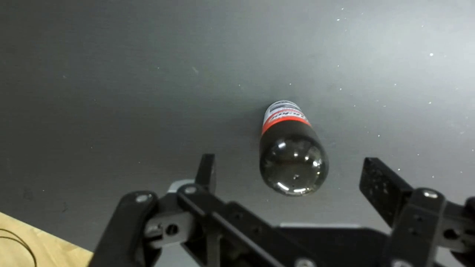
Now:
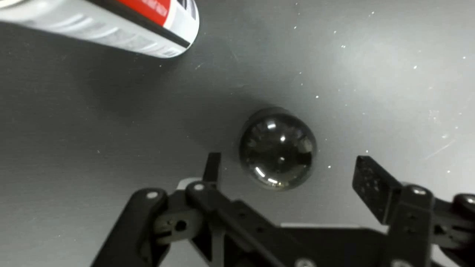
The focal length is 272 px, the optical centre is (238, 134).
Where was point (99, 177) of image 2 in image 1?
[271, 213]
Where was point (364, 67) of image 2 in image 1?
[400, 112]
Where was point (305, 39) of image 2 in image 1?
[362, 109]
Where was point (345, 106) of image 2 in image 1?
[396, 135]
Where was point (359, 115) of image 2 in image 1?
[406, 137]
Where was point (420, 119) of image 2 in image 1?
[443, 128]
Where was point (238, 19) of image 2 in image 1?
[323, 112]
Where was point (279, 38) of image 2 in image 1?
[348, 113]
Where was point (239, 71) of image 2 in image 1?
[331, 136]
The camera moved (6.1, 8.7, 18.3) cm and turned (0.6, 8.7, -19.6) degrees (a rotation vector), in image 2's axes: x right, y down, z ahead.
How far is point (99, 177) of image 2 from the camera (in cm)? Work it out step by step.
Same point in image 1: (271, 213)
Lens distortion: small
Corrected for the turn = (271, 213) rotated by (-0.6, -8.7, 19.6) degrees = (201, 216)
Disparity in x = 201 - 99 = 102 px
Pixels from centre = 201 - 238 = -37 px
Depth = (focal length * move right - pixels from centre * move ahead) / disparity = (272 * 6.1 - (-37) * 18.3) / 102 = (1659.2 - (-677.1)) / 102 = 2336.3 / 102 = 22.9 cm
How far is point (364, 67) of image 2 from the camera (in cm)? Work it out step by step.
Same point in image 1: (400, 112)
Lens distortion: small
Corrected for the turn = (400, 112) rotated by (-0.6, -8.7, 19.6) degrees = (347, 161)
Disparity in y = 161 - 67 = 94 px
Pixels from centre = 161 - 134 = 27 px
Depth = (focal length * move down - pixels from centre * move ahead) / disparity = (272 * 8.7 - 27 * 18.3) / 94 = (2366.4 - 494.1) / 94 = 1872.3 / 94 = 19.9 cm
